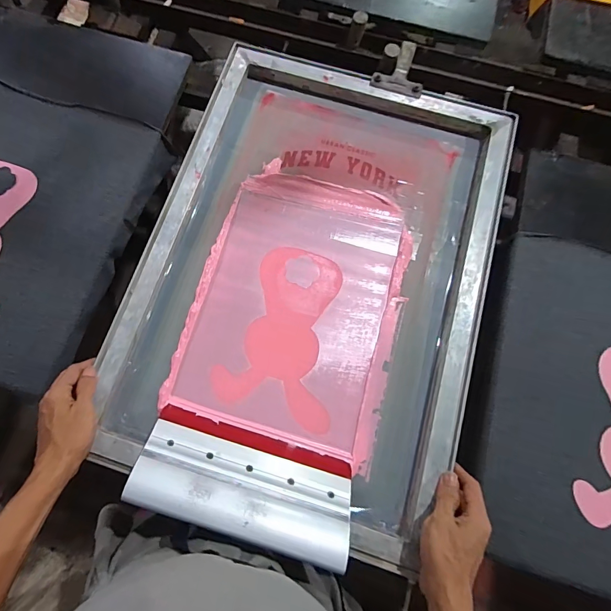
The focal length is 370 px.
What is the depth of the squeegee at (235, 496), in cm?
43.9
